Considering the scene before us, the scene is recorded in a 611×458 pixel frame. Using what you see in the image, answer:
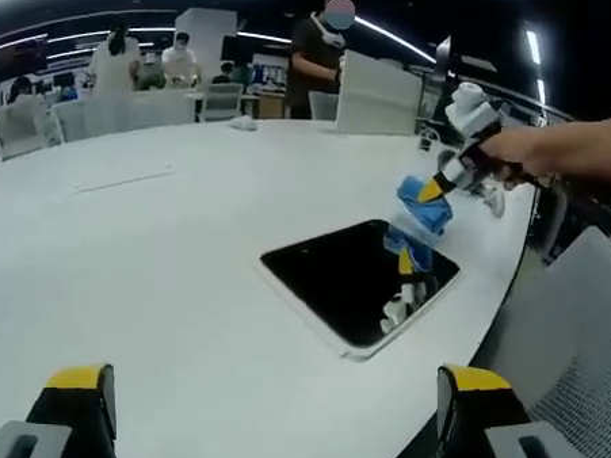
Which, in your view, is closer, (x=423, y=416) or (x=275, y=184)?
(x=423, y=416)

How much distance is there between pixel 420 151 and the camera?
3.977 ft

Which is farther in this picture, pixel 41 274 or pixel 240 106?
pixel 240 106

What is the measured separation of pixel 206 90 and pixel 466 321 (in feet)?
10.45

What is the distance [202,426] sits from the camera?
0.15 meters

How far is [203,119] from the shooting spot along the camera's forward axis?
2.87 m

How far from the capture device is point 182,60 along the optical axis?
10.224ft

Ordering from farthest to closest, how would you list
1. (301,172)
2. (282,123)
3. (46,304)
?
(282,123), (301,172), (46,304)

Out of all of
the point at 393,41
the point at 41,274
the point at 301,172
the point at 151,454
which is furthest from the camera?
the point at 393,41

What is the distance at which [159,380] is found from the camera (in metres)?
0.17

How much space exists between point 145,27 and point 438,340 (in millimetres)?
6595

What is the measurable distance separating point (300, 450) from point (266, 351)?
0.09m

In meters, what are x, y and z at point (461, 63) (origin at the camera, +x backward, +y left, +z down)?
(-4.734, -3.409, -3.606)

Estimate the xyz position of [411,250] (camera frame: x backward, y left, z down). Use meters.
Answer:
(-0.391, -0.152, 0.027)

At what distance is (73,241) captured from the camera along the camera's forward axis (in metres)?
0.31

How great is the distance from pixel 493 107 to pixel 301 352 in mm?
395

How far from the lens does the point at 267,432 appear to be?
0.16 m

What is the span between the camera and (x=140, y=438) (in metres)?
0.13

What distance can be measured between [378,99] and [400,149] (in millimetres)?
304

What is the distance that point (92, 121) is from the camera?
3.052 ft

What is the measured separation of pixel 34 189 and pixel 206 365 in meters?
0.67

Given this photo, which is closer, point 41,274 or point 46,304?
point 46,304

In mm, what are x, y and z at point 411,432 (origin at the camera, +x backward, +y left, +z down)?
(-164, -85, 148)
